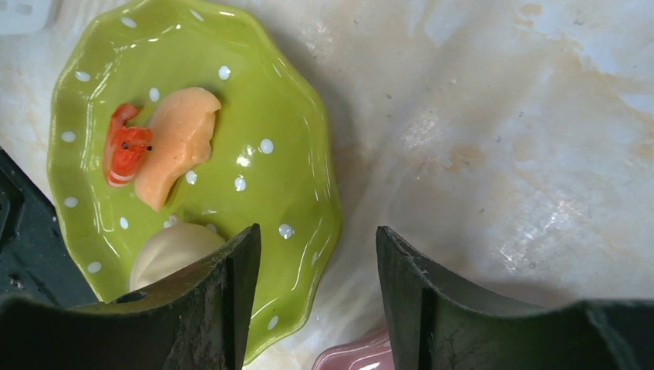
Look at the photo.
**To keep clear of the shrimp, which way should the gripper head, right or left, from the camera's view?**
right

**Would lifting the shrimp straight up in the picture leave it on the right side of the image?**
no

